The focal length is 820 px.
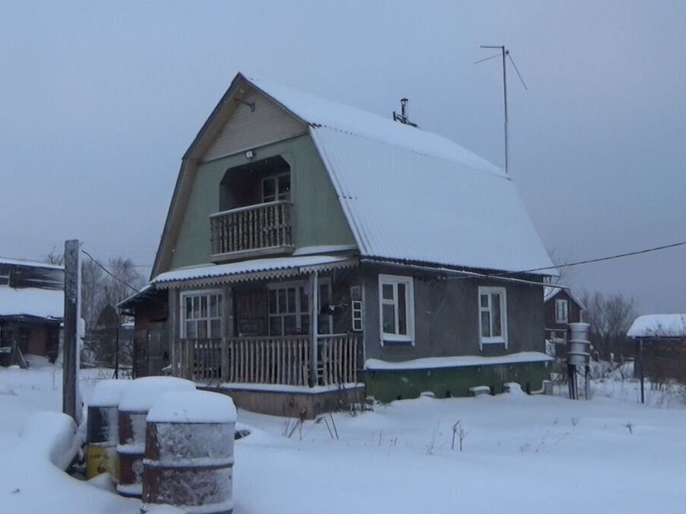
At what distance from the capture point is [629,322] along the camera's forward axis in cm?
6267

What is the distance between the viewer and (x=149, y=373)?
23.7 meters

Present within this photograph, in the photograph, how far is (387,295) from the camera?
1736cm

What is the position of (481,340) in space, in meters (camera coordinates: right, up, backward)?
(3.39, -2.05, -20.22)

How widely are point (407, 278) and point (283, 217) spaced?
2967mm

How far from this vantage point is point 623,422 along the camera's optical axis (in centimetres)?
1418

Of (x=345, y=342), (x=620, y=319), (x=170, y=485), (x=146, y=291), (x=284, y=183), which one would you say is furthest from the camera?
(x=620, y=319)

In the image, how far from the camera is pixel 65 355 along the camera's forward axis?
9839 mm

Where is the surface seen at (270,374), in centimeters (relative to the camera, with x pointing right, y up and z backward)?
(-148, -240, -1670)

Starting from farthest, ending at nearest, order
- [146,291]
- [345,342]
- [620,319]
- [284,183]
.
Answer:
[620,319] → [146,291] → [284,183] → [345,342]

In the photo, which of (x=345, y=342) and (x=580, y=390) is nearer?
(x=345, y=342)

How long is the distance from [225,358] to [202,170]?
198 inches

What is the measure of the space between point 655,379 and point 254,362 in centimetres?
1154

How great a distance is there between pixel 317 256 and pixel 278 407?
10.3 ft

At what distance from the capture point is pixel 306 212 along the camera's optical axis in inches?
686

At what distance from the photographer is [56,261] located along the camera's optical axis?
68.7m

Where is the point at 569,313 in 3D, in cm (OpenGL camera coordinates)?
(1379, -345, -5056)

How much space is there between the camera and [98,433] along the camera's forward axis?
27.0 feet

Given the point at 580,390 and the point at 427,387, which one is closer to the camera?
the point at 427,387

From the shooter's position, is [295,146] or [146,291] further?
[146,291]

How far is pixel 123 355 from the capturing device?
33.4 metres

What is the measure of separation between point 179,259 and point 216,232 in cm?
201

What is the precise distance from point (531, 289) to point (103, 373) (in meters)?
15.2
